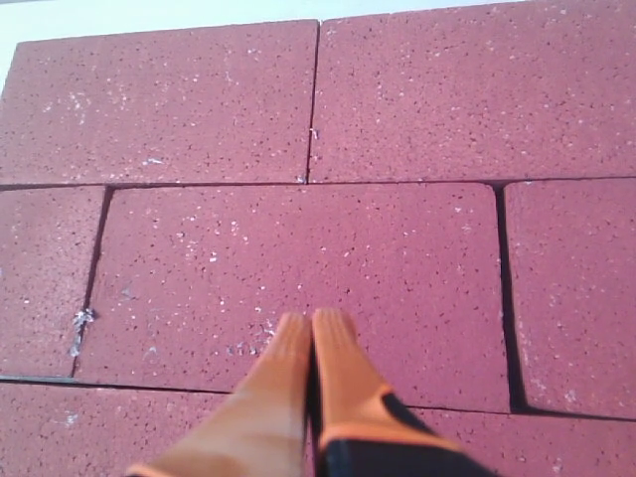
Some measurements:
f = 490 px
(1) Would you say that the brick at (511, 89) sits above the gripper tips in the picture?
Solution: Yes.
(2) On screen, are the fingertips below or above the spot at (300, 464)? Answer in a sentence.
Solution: The fingertips appear above the spot at (300, 464) in the photo.
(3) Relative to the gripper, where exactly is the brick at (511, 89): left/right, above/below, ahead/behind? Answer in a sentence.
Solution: In the tool frame, the brick at (511, 89) is offset from the fingertips by 11.5 centimetres to the right, 4.2 centimetres up and 19.0 centimetres forward.
